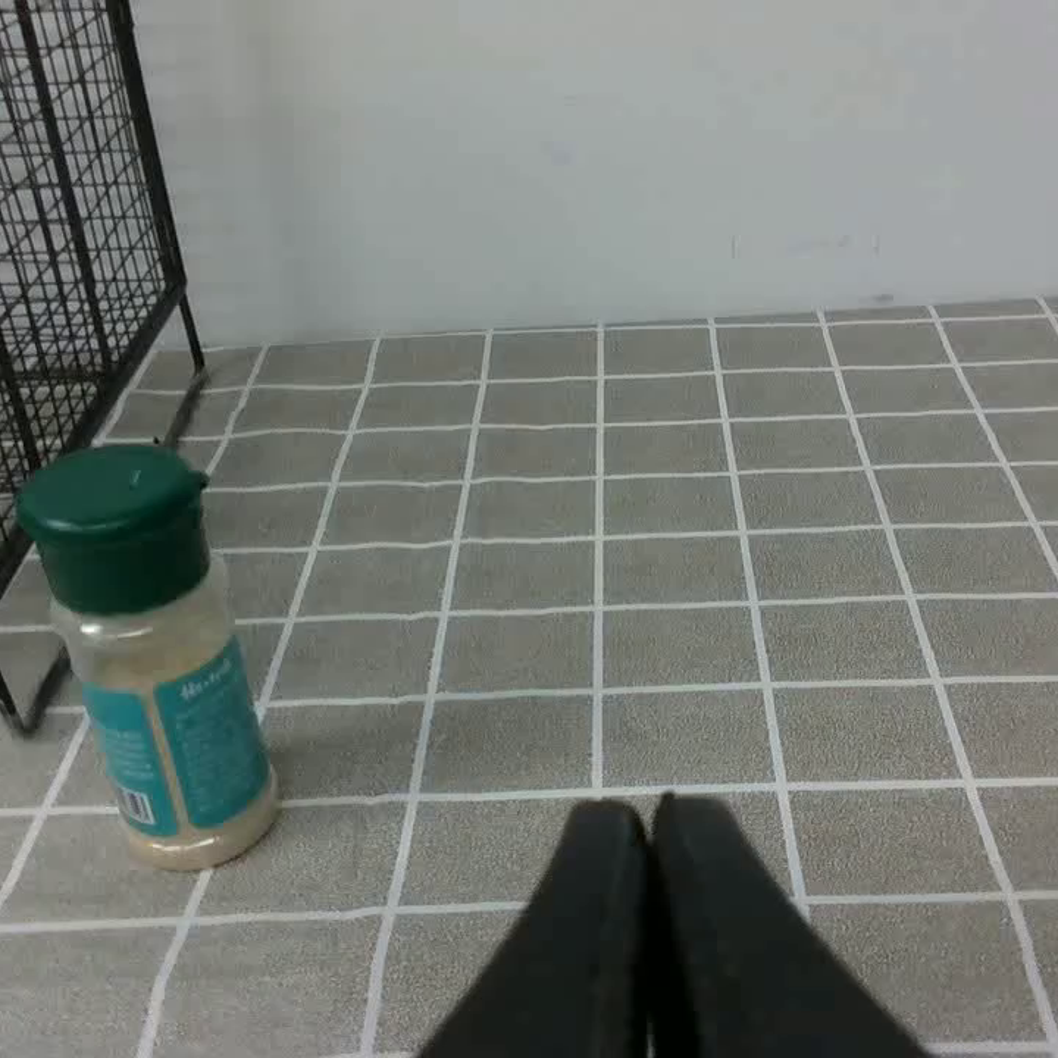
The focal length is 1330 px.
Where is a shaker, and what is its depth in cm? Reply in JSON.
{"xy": [156, 661], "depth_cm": 29.9}
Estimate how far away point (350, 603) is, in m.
0.428
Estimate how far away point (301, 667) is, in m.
0.401
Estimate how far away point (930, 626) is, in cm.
40.6
